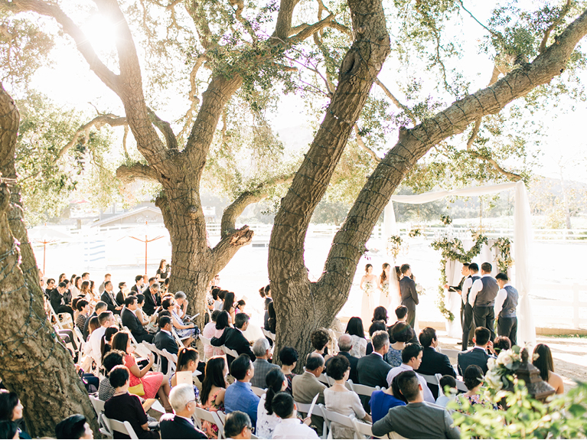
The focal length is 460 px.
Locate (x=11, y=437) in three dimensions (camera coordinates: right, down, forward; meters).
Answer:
(-1.95, 1.51, 3.21)

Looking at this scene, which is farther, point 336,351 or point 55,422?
point 336,351

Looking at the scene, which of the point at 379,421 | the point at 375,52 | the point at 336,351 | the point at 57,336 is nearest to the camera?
the point at 379,421

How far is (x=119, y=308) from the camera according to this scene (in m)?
9.27

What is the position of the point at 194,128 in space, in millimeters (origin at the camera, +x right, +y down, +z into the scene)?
(-2023, -1851, 9405)

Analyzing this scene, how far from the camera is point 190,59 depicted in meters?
8.97

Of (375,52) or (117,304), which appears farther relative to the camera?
(117,304)

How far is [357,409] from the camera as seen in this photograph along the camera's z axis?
4.13m

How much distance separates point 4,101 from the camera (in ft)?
18.0

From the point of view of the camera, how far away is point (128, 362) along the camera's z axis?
207 inches

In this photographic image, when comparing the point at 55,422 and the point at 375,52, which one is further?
the point at 375,52

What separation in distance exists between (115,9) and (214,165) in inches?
195

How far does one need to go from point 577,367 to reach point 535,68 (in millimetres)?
5154

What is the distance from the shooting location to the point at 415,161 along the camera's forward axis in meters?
6.57

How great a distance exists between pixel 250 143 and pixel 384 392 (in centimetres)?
871

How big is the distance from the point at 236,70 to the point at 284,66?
0.79 m

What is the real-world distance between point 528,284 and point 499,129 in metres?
3.24

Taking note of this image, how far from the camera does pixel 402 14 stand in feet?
28.7

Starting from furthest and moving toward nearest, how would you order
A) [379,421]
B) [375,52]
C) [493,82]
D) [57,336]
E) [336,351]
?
[493,82]
[336,351]
[375,52]
[57,336]
[379,421]

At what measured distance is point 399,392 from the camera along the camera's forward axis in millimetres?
3907

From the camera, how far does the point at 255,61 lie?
736cm

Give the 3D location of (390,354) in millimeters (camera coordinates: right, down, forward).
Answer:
(1175, 1628, 5595)

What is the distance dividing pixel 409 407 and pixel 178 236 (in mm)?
6820
